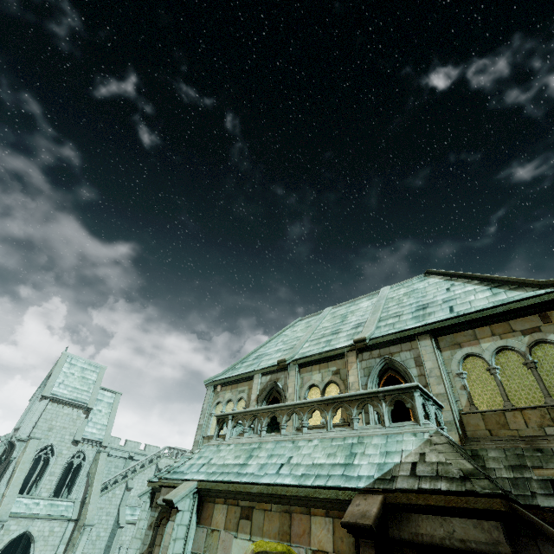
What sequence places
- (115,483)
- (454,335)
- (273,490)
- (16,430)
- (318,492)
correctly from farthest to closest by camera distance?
(115,483)
(16,430)
(454,335)
(273,490)
(318,492)

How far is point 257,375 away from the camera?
1583 centimetres

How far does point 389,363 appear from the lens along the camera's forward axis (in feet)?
37.3

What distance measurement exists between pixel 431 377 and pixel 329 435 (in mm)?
4240

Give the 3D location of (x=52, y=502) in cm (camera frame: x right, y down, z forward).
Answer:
(-2254, 2263, 2780)

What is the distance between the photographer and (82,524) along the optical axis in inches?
1025

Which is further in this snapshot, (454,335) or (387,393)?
(454,335)

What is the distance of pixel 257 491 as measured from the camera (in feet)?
26.7

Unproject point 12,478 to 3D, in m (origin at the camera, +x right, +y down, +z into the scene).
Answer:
(-23.70, 18.04, 24.83)

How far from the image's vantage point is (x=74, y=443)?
30.9m

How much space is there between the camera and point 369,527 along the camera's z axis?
212 inches

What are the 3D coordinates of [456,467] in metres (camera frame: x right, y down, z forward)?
(3.77, 3.99, 5.82)

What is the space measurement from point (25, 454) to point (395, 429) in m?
35.2

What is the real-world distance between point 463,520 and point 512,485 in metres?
2.64

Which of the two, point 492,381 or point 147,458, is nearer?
point 492,381

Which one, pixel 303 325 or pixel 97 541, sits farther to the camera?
pixel 97 541

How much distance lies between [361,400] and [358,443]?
4.30 ft

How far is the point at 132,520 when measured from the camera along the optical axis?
31859 millimetres

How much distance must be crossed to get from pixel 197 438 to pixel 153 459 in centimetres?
2777

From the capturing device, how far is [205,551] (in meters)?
8.57

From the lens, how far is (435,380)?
9727 mm

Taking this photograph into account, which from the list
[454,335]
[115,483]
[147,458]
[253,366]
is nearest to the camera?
[454,335]

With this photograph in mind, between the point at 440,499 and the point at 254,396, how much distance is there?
426 inches
